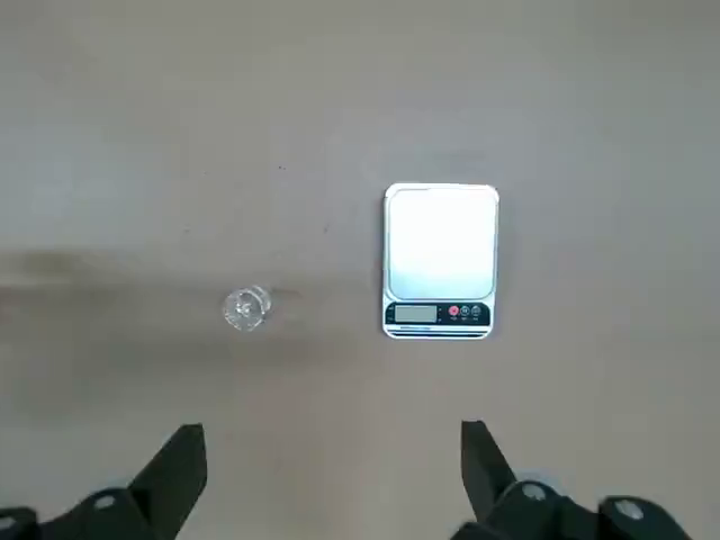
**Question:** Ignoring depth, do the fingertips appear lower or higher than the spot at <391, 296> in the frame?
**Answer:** lower

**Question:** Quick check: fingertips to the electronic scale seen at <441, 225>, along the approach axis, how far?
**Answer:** about 40 centimeters

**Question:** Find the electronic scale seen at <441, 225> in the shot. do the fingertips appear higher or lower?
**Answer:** lower

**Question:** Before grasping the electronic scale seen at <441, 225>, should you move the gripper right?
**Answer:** yes

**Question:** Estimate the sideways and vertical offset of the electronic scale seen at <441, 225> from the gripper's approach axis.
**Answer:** right: 11 centimeters; up: 7 centimeters

